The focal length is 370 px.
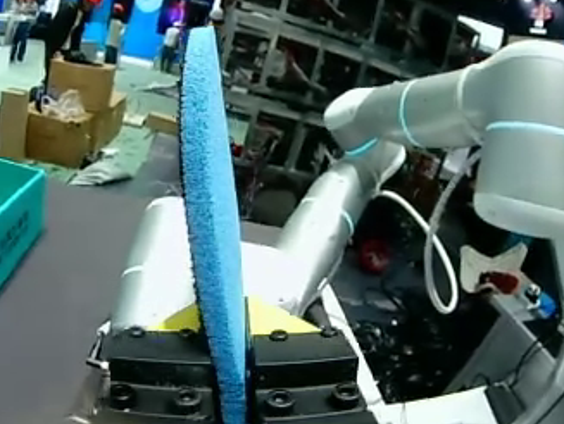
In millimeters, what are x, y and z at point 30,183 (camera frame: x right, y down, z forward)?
(-439, -37, 530)

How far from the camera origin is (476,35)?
217.1cm

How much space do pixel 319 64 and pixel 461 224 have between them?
264.6 centimetres

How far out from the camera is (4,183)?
578mm

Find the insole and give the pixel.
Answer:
(207, 197)

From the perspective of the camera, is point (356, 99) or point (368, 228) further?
point (368, 228)

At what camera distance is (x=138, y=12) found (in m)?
5.715

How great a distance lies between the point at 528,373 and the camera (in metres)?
0.855

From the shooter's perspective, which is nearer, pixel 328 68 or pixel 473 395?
pixel 473 395

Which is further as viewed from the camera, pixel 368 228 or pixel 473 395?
pixel 368 228

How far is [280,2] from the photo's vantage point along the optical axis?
1.910 meters

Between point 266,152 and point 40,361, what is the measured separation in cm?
204.6

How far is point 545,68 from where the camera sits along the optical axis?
244mm

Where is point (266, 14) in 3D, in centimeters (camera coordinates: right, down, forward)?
(-7.6, -115.9, 193.3)

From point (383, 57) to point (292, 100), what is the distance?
2.240ft

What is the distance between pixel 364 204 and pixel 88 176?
8.275 ft

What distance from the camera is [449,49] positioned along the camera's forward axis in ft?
7.217

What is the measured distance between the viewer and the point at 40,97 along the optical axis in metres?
2.295
